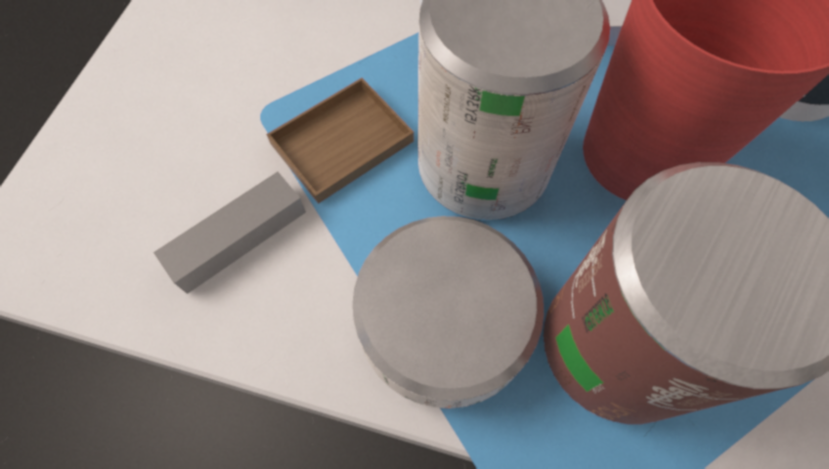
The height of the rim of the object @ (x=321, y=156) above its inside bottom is 0.8 centimetres.
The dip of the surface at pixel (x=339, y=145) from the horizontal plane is 0°.
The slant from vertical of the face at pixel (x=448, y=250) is 90°.
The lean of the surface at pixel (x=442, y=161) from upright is 0°.
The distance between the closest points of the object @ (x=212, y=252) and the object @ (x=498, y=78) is 6.6 centimetres.
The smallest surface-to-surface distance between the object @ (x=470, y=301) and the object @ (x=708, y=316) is 0.5 centimetres.
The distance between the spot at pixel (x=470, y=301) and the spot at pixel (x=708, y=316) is 10.0 centimetres.
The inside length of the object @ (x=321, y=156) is 6.4 centimetres.
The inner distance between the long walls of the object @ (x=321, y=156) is 4.7 centimetres.
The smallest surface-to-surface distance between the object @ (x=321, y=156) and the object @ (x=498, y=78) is 0.6 centimetres.
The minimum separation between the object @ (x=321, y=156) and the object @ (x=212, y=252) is 0.8 centimetres.
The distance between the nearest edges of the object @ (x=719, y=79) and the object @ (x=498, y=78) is 1.4 centimetres.
